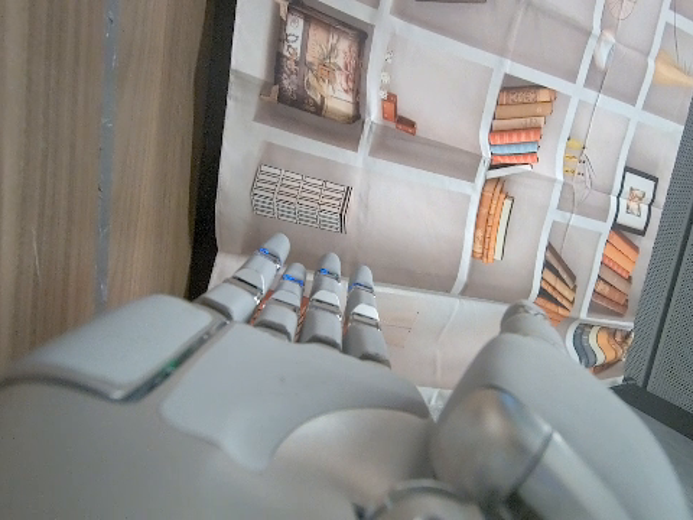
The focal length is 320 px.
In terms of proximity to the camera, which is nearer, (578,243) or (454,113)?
(454,113)

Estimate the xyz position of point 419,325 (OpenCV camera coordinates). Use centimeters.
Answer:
(12.9, 10.6, 54.5)

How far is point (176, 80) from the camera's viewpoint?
1.187 ft

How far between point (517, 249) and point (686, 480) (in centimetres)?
86.7

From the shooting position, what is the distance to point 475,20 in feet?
1.57

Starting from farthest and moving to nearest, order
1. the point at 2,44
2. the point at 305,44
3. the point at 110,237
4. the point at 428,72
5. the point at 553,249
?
1. the point at 553,249
2. the point at 428,72
3. the point at 305,44
4. the point at 110,237
5. the point at 2,44

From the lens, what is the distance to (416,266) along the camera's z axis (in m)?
0.51

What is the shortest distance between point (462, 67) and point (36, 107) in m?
0.50

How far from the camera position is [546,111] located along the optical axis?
52.4 centimetres

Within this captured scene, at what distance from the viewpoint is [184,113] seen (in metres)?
0.39

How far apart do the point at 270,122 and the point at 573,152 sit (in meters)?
0.52

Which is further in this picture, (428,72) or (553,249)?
(553,249)

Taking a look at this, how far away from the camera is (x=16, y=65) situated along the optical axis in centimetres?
16.5

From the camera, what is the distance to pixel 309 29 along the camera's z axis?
1.448 feet

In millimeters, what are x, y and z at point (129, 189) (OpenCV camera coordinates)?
(-181, -54, 288)

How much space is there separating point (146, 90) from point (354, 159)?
0.825 feet

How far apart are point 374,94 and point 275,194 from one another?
196mm

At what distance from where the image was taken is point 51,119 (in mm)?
190

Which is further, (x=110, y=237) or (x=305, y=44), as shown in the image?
(x=305, y=44)

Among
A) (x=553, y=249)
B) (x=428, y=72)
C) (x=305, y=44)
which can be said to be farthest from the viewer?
(x=553, y=249)

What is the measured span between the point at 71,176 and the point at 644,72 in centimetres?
82.0

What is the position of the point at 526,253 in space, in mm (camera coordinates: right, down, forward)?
(322, -11, 545)

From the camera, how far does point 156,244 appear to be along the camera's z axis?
362 mm
